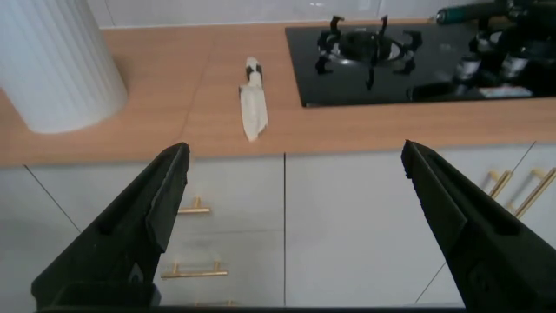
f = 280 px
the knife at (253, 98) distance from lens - 48.3 centimetres
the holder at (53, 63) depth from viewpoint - 37.7 centimetres
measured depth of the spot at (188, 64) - 62.6 centimetres
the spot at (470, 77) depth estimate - 55.8 centimetres
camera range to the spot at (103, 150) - 41.0 centimetres
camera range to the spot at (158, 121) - 46.4 centimetres
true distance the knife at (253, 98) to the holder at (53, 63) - 28.1 centimetres
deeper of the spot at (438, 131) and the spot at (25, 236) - the spot at (25, 236)
